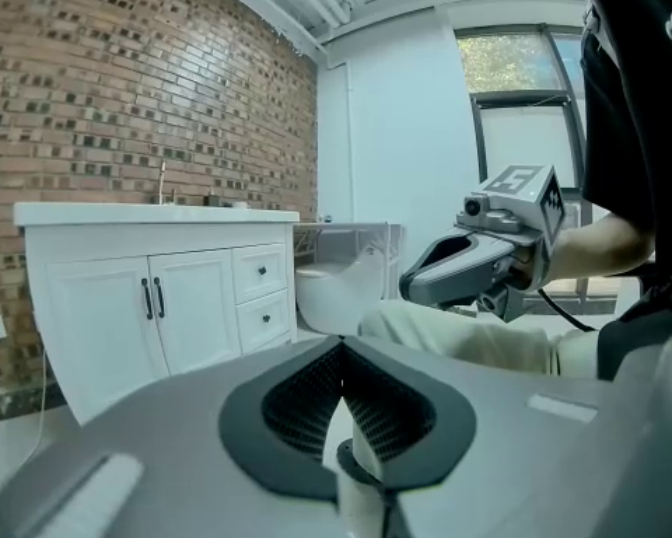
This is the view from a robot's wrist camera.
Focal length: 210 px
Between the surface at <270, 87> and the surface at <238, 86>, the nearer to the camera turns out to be the surface at <238, 86>.
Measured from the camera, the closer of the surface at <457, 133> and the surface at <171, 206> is the surface at <171, 206>.
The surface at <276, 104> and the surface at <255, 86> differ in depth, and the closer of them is the surface at <255, 86>.
